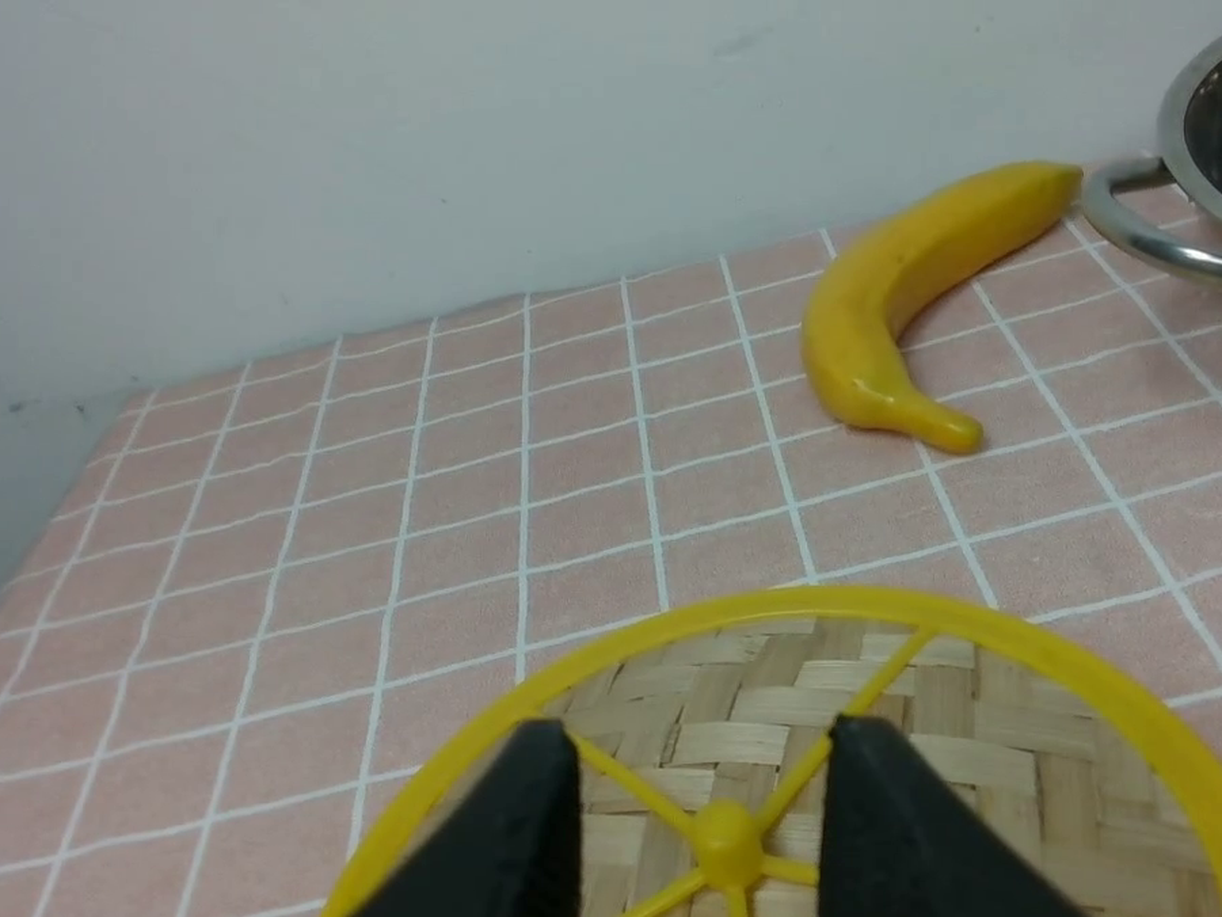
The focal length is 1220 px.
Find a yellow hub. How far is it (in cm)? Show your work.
Location: (726, 829)
Edges: (721, 799), (732, 888)
Size in pixels = √((732 - 721)² + (888 - 799)²) = 90 px
Physical size ≈ 1.9 cm
Depth = focal length · physical size / size in pixels = 1220 · 1.9 / 90 = 25.8 cm
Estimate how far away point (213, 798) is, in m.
0.338
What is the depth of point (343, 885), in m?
0.297
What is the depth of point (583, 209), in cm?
52.3
